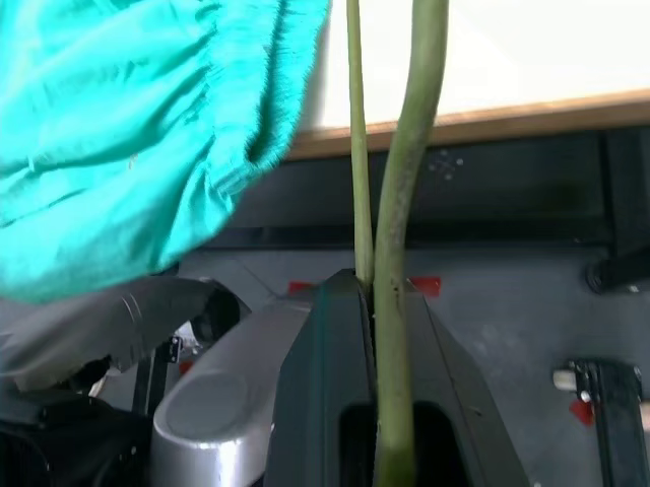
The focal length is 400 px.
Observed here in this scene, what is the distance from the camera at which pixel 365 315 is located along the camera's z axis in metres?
0.072

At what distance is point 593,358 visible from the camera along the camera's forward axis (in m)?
0.707

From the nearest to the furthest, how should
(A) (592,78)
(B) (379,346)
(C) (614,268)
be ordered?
(B) (379,346), (A) (592,78), (C) (614,268)

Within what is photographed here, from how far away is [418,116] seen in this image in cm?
6.4

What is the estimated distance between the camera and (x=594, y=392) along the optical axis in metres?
0.626

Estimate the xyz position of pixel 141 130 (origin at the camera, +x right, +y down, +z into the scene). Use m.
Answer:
(-0.071, -0.045, 0.158)

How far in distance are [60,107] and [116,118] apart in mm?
31

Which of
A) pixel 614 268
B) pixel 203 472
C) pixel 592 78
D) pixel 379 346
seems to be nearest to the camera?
pixel 379 346

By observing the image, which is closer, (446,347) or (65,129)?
(446,347)

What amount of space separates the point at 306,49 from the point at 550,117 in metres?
0.097

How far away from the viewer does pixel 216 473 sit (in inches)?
9.01

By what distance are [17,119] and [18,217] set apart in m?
0.044

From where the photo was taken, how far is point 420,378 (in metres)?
0.063

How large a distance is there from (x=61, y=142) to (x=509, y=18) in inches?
7.06

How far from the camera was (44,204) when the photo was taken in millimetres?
178

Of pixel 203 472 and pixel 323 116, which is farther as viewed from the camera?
pixel 203 472

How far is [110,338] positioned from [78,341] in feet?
0.123

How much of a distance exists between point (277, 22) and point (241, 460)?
22.7cm

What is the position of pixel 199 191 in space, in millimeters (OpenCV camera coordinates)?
(-47, -20, 156)

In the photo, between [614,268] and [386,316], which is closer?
[386,316]

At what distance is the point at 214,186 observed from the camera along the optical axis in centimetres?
14.8

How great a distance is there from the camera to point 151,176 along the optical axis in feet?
0.512

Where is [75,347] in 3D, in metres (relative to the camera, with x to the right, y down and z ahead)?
(-0.233, 0.101, 0.378)
